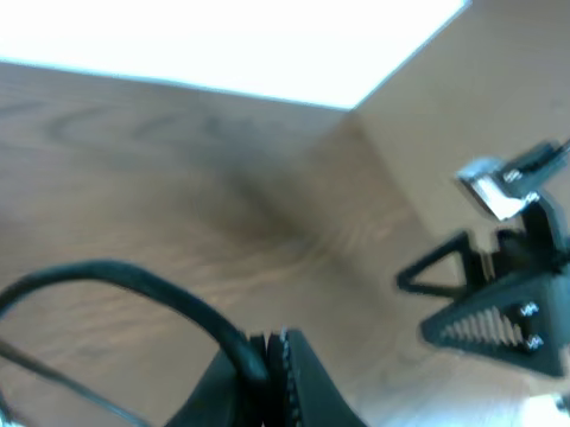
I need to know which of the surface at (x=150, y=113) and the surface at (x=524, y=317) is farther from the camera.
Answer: The surface at (x=150, y=113).
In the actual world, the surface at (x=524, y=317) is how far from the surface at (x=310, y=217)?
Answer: 442 mm.
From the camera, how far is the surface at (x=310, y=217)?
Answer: 664 mm.
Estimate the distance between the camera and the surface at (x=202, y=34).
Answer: 546 mm.
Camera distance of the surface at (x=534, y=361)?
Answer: 235 mm.
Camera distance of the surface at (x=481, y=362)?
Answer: 813 mm.
